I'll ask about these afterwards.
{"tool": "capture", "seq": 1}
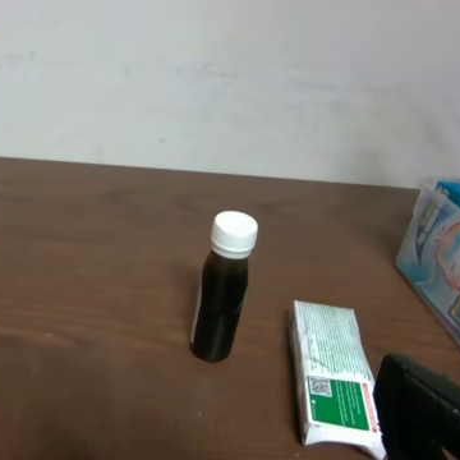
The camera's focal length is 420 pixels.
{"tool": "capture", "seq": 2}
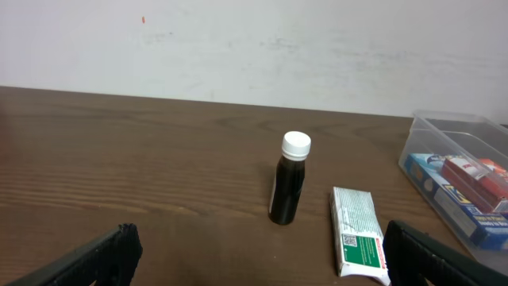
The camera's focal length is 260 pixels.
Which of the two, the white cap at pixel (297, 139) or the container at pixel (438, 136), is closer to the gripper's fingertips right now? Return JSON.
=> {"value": "white cap"}
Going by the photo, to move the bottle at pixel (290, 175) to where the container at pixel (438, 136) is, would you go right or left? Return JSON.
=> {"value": "right"}
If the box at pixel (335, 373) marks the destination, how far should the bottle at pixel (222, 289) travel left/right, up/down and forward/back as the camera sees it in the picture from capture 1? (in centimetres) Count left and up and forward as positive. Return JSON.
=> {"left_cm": -7.4, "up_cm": -5.5, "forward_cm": -0.8}
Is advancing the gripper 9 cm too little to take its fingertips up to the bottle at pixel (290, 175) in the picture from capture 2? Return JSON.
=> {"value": true}
